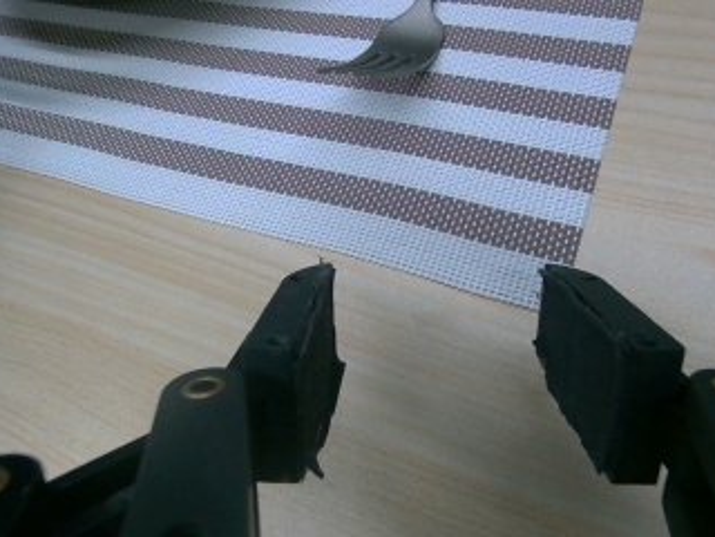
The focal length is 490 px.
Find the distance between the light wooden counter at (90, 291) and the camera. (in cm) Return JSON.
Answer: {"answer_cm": 16}
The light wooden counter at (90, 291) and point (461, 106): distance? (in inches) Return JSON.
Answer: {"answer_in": 5}
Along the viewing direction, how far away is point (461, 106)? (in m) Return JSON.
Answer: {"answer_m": 0.15}
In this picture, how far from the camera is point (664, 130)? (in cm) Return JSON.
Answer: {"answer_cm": 13}
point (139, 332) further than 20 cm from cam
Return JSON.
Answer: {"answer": false}
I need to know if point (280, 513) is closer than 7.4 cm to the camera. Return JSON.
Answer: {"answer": false}
